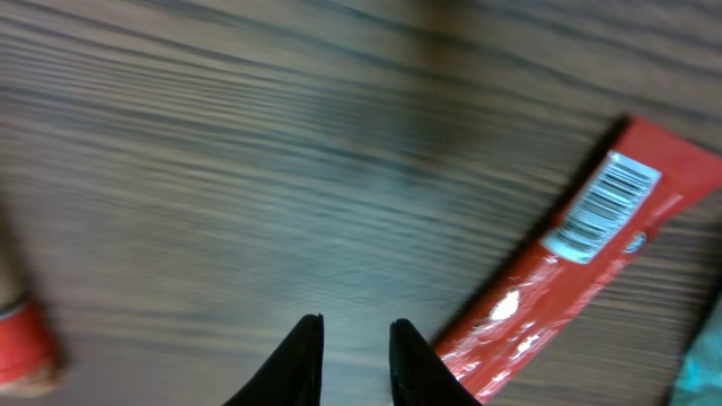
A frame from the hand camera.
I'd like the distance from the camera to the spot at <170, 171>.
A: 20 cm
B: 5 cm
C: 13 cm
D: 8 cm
C: 13 cm
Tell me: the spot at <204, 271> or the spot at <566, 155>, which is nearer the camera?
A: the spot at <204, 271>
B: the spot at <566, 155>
B: the spot at <566, 155>
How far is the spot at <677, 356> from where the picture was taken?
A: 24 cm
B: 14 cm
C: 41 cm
B: 14 cm
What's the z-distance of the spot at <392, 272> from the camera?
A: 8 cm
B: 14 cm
B: 14 cm
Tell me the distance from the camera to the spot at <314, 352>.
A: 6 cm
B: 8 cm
B: 8 cm
